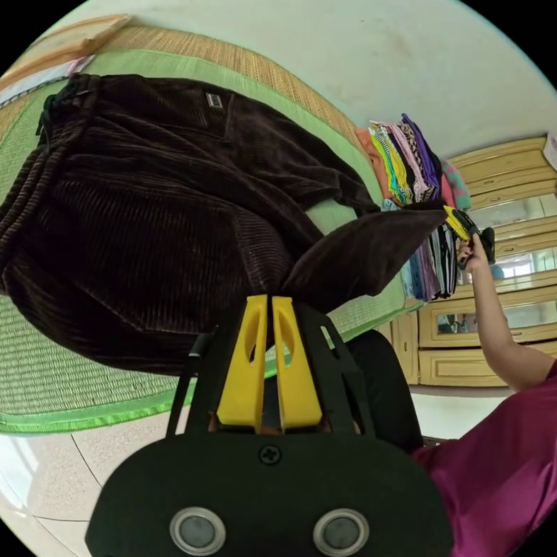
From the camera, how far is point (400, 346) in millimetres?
1926

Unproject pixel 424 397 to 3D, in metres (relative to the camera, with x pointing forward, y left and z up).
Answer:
(1.574, -1.621, -1.222)

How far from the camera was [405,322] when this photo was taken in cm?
189.2

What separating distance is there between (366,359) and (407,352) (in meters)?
1.857

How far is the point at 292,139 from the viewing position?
51.8 centimetres

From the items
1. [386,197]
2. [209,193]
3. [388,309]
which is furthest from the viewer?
[386,197]

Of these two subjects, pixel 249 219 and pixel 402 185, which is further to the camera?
pixel 402 185

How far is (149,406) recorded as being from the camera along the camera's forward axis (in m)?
0.185

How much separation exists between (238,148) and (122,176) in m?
0.252

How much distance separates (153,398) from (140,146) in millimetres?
344

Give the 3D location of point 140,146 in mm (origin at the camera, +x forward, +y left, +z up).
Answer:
(210, 191, 197)

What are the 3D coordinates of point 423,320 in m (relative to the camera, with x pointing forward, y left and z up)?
(1.745, -1.529, -0.387)

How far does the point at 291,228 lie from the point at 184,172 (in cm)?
21.0

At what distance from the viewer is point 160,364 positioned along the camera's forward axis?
196mm

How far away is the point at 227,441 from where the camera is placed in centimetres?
4.4

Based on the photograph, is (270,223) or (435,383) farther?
(435,383)

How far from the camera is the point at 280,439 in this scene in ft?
0.150

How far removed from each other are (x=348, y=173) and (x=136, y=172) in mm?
629

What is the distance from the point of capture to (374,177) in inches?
39.88

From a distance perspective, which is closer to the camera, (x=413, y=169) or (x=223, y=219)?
(x=223, y=219)

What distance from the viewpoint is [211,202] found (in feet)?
0.944

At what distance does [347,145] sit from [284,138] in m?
0.599

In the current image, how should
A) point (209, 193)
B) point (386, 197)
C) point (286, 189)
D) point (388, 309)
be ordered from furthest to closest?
point (386, 197) > point (388, 309) > point (286, 189) > point (209, 193)
